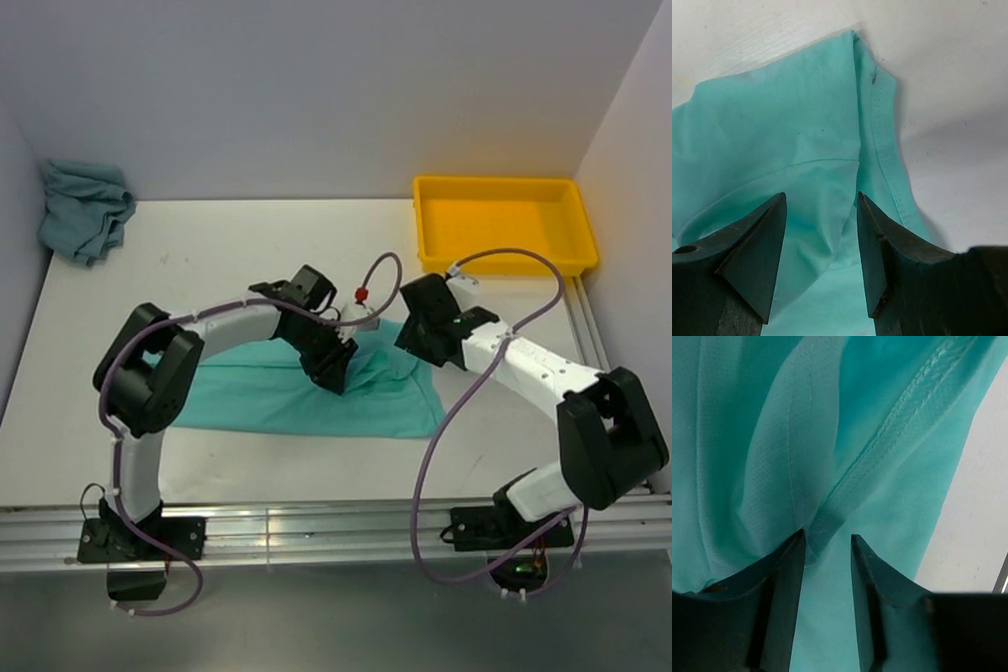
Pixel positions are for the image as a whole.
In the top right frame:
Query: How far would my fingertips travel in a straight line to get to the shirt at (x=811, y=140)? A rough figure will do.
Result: approximately 0.06 m
